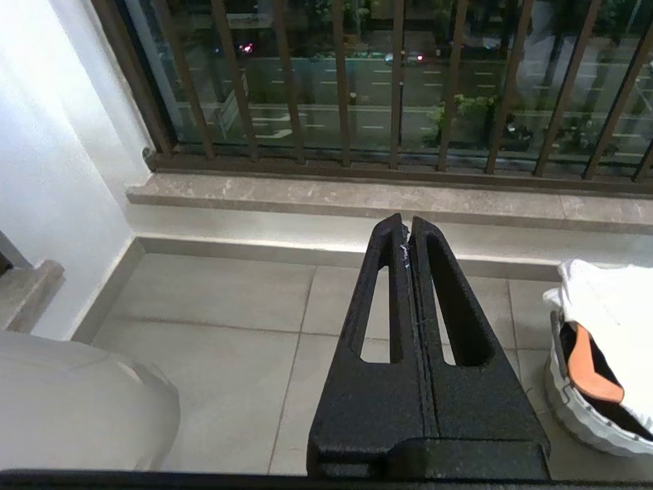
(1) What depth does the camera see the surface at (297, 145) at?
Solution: Estimated at 117.1 cm.
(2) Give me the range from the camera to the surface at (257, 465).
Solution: The surface at (257, 465) sits about 103.1 cm away.
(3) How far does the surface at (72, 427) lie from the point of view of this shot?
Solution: 46.3 cm or so.
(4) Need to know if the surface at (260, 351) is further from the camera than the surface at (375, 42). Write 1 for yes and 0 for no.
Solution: 1
